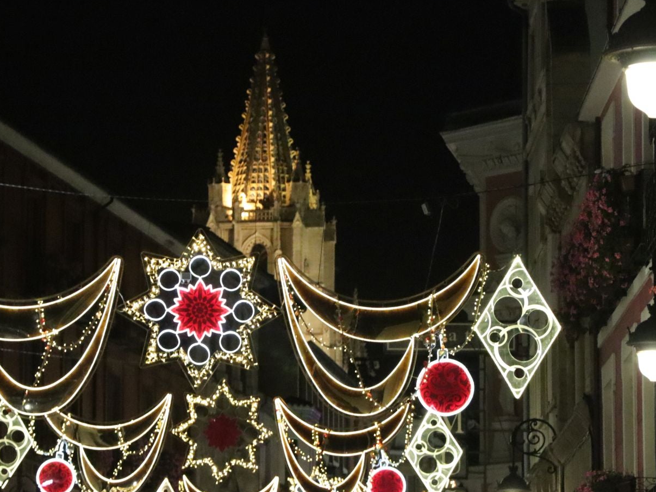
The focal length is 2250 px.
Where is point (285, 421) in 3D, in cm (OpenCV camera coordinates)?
(-56, 231, 2956)

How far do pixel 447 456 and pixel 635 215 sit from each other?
12829mm

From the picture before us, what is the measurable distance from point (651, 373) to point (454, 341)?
427 inches

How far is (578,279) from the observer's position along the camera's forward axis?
2864cm

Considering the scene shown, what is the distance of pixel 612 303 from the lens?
29515 mm

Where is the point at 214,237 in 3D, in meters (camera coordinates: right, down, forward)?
(-2.97, -0.23, 59.04)

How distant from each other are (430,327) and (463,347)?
6.65 feet

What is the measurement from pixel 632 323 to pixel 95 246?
2700 centimetres

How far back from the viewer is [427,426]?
38.9m

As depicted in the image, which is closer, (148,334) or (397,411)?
(148,334)

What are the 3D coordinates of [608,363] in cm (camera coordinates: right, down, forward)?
(403, 169, 3237)

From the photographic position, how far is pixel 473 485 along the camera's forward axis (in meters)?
56.2

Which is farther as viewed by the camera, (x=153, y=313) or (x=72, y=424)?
(x=72, y=424)

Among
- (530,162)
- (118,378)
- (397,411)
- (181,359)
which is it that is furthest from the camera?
(118,378)

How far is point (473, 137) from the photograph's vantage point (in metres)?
49.1

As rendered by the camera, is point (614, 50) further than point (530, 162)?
No

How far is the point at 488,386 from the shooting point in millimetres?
52414

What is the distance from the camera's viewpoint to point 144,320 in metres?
25.7

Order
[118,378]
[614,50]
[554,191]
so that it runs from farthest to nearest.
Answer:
[118,378]
[554,191]
[614,50]

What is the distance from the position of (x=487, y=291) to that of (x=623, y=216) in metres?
21.2

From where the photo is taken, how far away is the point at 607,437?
33014 mm

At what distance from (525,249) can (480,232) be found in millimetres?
5560

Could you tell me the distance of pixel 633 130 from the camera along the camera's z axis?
29.7 metres
